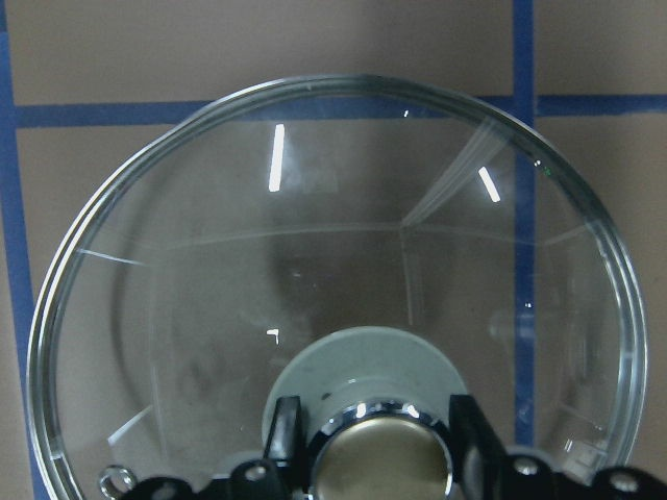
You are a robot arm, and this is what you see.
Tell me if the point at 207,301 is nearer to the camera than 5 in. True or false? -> false
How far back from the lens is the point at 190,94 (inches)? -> 8.5 in
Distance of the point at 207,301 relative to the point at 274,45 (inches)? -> 4.8 in
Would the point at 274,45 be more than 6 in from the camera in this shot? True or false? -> true
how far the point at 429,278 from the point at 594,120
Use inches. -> 4.3 in
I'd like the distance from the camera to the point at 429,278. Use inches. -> 9.1 in
